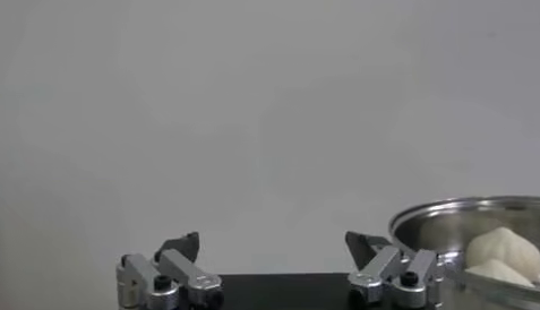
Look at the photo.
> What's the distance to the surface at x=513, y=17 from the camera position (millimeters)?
623 millimeters from the camera.
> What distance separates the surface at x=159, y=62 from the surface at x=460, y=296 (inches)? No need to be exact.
~22 inches
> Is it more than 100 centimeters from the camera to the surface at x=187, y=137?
no
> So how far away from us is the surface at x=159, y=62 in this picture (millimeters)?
It's about 644 millimeters away.
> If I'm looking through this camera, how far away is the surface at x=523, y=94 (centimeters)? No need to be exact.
Its depth is about 64 centimeters.
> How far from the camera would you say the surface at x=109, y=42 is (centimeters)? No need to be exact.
It's about 64 centimeters away.
